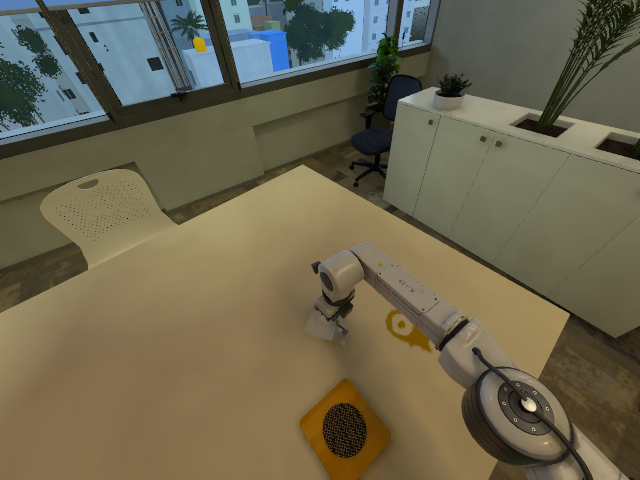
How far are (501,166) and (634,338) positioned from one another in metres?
1.375

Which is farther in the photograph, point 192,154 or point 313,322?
point 192,154

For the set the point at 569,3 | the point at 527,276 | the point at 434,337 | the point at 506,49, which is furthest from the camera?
the point at 506,49

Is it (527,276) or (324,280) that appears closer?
(324,280)

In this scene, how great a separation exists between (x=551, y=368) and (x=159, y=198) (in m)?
3.456

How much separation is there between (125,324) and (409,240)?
3.254 ft

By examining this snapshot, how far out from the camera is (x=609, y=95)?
8.036 feet

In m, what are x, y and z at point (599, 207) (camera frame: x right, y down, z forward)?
(1.473, -0.171, 1.309)

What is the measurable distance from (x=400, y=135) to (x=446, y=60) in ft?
7.289

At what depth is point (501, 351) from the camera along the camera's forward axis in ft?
1.173

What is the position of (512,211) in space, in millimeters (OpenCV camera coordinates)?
(1287, -191, 1660)

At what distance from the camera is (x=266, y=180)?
307.9 cm

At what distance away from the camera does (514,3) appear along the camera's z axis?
2.606 metres

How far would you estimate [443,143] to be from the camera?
5.942 ft

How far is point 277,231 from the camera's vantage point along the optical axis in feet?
3.336

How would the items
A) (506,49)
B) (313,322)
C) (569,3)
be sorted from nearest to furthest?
1. (313,322)
2. (569,3)
3. (506,49)

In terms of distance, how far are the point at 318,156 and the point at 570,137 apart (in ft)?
8.366

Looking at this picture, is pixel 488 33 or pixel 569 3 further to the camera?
pixel 488 33

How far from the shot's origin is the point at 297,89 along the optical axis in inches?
106.70

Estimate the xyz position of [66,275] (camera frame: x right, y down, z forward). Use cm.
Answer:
(-225.0, 31.5, 220.4)

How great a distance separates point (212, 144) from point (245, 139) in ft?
1.154

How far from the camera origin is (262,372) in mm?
651

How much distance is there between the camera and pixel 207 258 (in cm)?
93.7
